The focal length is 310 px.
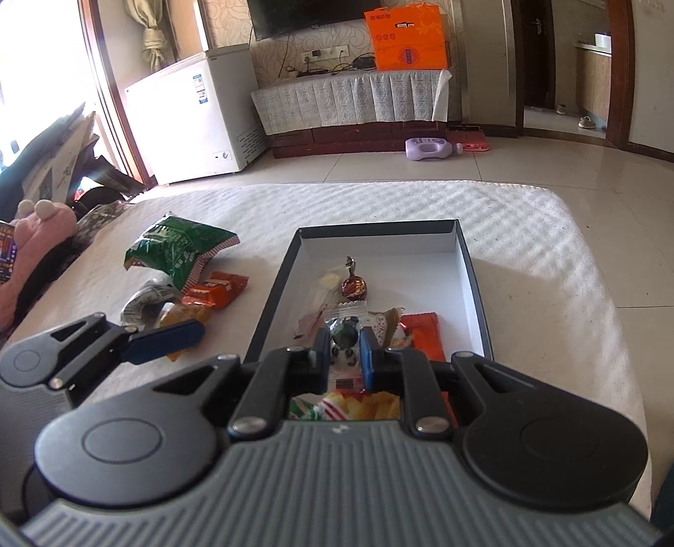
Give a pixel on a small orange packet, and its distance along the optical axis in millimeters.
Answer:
(215, 290), 306 millimeters

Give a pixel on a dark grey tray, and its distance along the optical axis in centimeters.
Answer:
(270, 309), 26.0 centimeters

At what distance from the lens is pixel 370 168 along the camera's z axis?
168.3cm

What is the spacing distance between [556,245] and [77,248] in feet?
3.084

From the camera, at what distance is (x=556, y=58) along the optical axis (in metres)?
2.139

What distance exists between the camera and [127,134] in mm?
1916

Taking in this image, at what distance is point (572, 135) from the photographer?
1.830 metres

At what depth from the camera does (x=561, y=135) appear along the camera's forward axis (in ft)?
6.003

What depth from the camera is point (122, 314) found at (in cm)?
28.5

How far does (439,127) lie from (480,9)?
92.1 cm

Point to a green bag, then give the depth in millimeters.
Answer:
[177, 248], 333 millimeters

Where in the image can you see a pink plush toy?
(38, 229)

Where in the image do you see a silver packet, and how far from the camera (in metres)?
(145,301), 0.300 metres

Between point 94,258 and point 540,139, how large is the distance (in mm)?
2450

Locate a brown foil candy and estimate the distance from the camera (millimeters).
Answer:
(353, 288), 290 millimeters

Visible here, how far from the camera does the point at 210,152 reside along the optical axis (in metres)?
1.885

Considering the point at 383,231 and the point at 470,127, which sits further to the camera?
the point at 470,127

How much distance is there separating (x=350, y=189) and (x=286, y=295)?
0.837 ft

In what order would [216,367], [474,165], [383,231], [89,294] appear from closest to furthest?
[216,367]
[383,231]
[89,294]
[474,165]

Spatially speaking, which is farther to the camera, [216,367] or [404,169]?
[404,169]

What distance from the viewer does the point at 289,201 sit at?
492mm

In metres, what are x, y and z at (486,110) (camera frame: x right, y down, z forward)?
(0.983, -1.015, 1.801)

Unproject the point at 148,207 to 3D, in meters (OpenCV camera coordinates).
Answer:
(-0.454, -0.120, 0.620)
